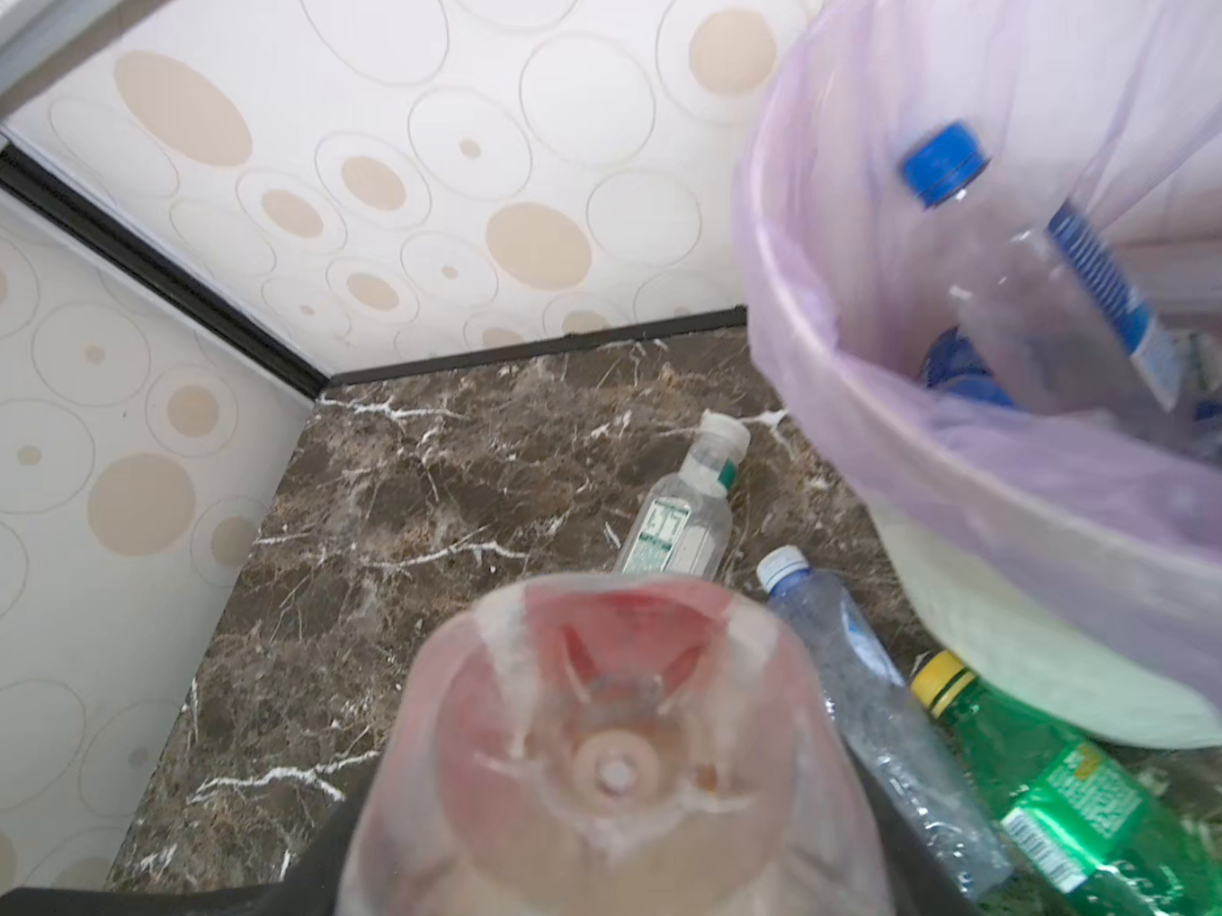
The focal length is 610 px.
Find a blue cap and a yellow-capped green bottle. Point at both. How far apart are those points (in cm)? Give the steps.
Blue cap: pixel (949, 159), depth ≈ 27.2 cm
Yellow-capped green bottle: pixel (1093, 830), depth ≈ 26.2 cm
Offset in the image plane ≈ 28.2 cm
Depth offset = 27.2 - 26.2 = 1.0 cm
Distance = √(offset in the image plane² + depth offset²) = √(28.2² + 1.0²) = 28.2 cm
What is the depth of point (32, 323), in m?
0.598
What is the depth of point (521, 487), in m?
0.575
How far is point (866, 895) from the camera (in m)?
0.066
